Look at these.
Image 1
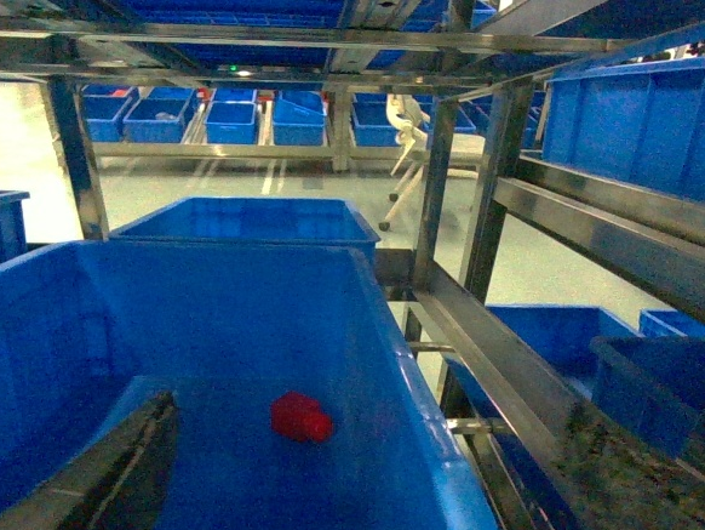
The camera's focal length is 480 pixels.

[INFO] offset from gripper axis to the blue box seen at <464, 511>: Right 3.7 centimetres, then down 7.2 centimetres.
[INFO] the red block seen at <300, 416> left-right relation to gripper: Left.
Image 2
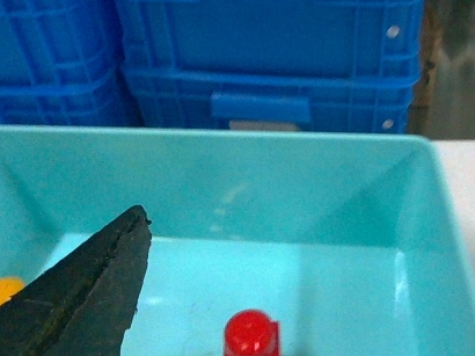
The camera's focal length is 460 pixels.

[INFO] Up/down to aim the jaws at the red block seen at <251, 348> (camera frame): Down.
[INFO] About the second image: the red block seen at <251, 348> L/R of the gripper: Left.
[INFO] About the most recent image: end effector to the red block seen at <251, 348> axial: 6.8 centimetres.
